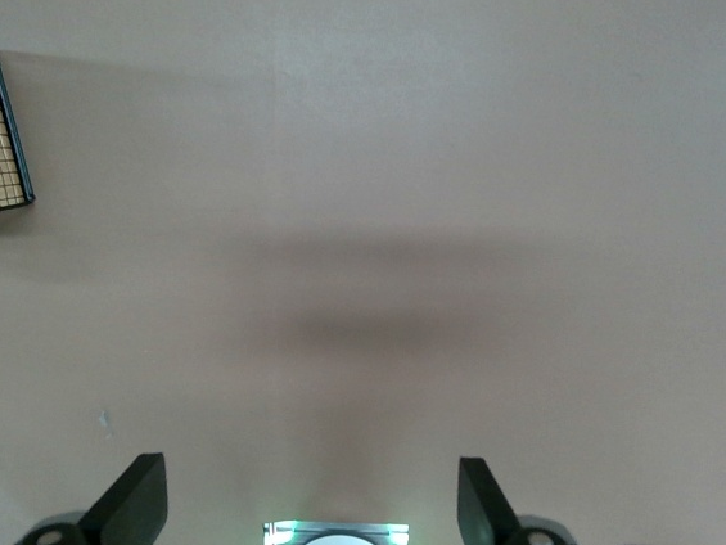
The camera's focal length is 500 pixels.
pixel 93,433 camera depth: 0.622 m
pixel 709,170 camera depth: 0.539 m
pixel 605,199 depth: 0.547 m
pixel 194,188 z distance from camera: 0.539 m
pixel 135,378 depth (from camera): 0.601 m
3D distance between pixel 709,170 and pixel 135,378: 0.696 m
